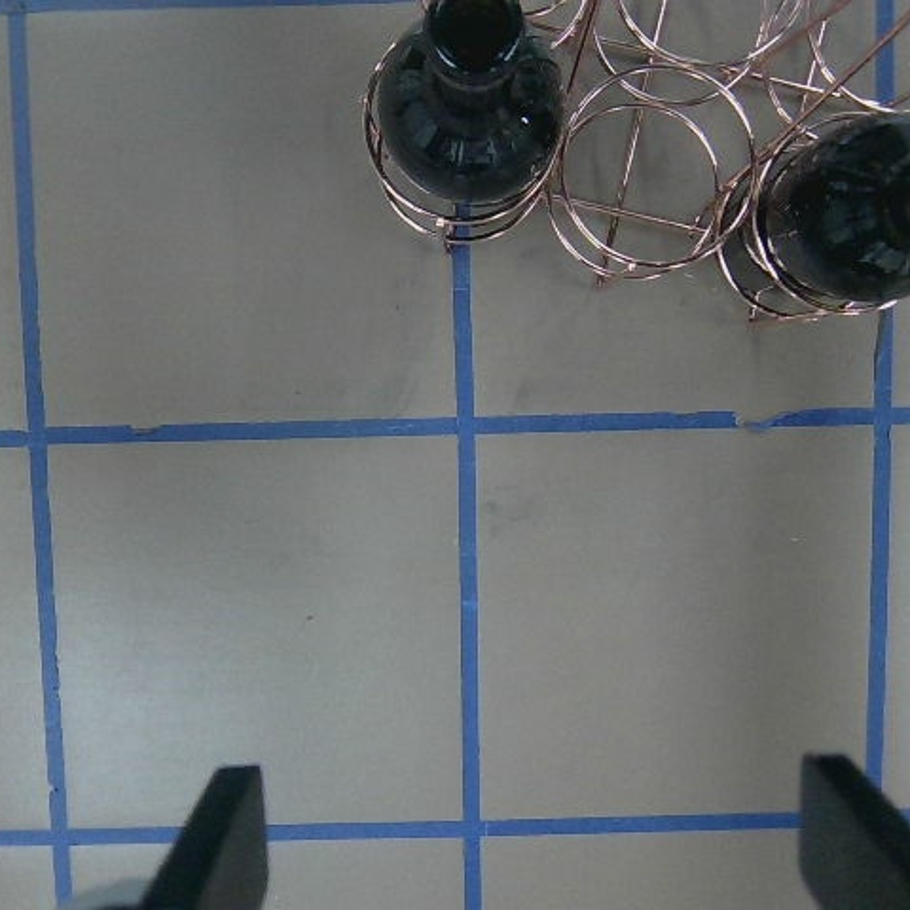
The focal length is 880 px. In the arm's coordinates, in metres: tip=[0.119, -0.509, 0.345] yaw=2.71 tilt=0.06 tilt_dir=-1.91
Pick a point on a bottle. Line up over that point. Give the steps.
Bottle: at (471, 86)
Where the gripper would land: (488, 539)
Offset right in the picture ~ -0.007 m
Offset up in the picture ~ 0.159 m
Picture right, in the arm's axes = (cos(yaw), sin(yaw)) = (cos(2.71), sin(2.71)) = (-0.908, 0.418)
Picture up, in the arm's axes = (-sin(yaw), cos(yaw)) = (-0.418, -0.908)
Move = offset right * picture right + offset up * picture up = -0.007 * (-0.908, 0.418) + 0.159 * (-0.418, -0.908) = (-0.060, -0.147) m
New position = tip + move = (0.119, -0.509) + (-0.060, -0.147) = (0.059, -0.656) m
Length of the move = sqrt((-0.060)**2 + (-0.147)**2) = 0.159 m
Lined up already (within 0.02 m)? 0.159 >= 0.02, so no
